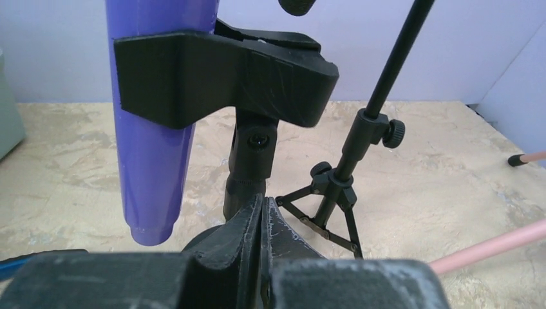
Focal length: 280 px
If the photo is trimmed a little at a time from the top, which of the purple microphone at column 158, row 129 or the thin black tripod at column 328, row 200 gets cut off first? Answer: the purple microphone
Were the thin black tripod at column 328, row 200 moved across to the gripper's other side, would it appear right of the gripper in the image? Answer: no
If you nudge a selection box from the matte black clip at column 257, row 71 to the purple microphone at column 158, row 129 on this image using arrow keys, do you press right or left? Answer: left
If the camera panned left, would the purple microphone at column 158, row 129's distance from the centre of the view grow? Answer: no
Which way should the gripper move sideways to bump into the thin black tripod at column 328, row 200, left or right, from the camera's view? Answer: right
